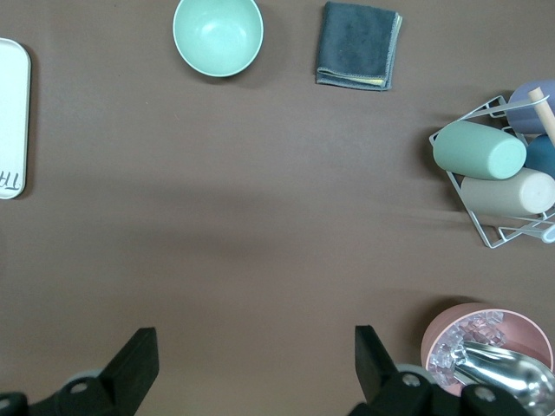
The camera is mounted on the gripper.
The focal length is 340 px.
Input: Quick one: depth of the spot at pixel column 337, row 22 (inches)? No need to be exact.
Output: Approximately 21 inches.
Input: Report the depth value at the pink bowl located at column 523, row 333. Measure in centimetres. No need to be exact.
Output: It's roughly 56 centimetres from the lens.
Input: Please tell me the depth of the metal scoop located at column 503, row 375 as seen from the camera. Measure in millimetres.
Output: Close to 554 millimetres.
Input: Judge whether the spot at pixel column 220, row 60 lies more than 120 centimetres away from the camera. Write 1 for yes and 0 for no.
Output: 0
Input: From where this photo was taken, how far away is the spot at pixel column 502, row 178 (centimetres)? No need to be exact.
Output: 43 centimetres, roughly.
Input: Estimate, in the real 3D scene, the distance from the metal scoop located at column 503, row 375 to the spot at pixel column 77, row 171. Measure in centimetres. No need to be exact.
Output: approx 81 centimetres
